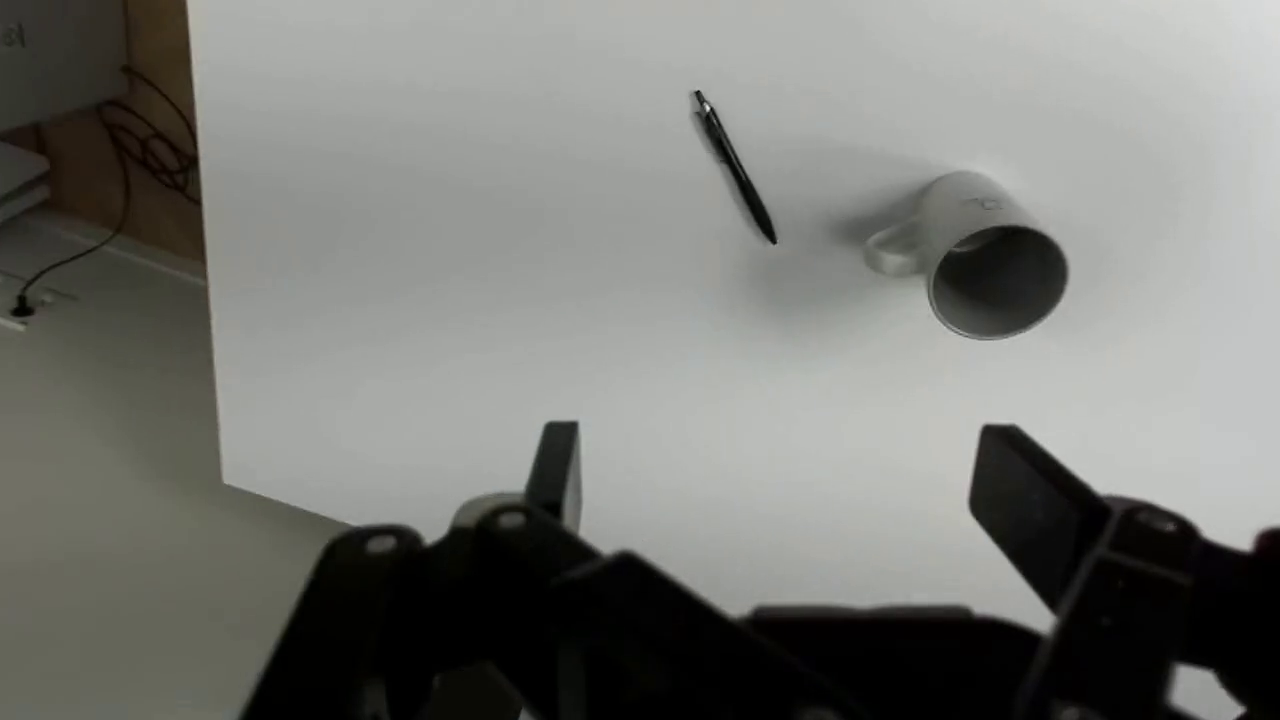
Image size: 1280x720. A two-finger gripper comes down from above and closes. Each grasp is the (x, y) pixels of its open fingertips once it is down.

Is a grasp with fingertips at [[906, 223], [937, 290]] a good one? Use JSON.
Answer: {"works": false, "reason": "finger_hits_object"}

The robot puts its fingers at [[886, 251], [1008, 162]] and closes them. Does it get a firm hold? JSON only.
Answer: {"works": false, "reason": "slips"}

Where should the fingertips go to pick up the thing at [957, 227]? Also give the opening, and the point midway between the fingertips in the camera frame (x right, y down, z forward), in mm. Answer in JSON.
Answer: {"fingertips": [[910, 282], [1036, 204]], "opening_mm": 90, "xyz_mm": [218, -79, 490]}

